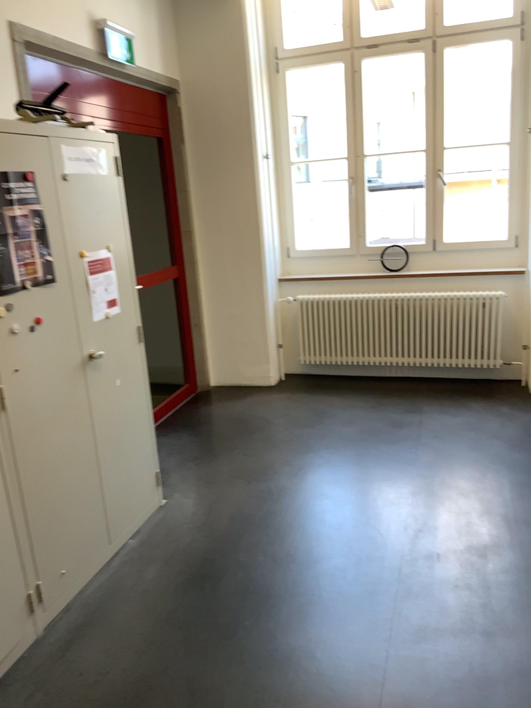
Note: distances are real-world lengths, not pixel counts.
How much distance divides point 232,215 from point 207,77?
1036mm

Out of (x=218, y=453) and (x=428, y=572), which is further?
(x=218, y=453)

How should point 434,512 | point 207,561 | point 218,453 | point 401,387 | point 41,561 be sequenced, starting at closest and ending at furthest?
point 41,561 < point 207,561 < point 434,512 < point 218,453 < point 401,387

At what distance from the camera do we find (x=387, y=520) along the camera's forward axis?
113 inches

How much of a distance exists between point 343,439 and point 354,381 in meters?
1.13

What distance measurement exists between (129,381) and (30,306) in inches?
32.9

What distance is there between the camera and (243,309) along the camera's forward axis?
16.1 feet

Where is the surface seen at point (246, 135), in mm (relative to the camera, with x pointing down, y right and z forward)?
(-1619, -139, 4543)

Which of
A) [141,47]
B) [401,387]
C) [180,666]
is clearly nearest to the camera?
[180,666]

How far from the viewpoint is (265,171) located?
492 cm

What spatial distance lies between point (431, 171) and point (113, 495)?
354cm

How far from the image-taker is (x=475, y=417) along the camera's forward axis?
3994 mm

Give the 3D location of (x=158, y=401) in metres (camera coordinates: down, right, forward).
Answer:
(0.43, -0.84, 4.65)

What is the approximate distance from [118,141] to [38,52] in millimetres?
1410

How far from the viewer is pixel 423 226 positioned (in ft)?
16.0

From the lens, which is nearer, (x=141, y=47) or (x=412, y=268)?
(x=141, y=47)

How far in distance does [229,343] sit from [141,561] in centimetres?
252

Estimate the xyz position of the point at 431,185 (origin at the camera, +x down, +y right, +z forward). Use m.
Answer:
(-1.30, 1.35, 4.78)

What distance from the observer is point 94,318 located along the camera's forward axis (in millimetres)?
2639

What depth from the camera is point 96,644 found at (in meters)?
2.19

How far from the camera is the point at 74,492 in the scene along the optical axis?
8.24ft

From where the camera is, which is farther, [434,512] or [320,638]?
[434,512]

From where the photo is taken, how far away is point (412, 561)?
2.53 m
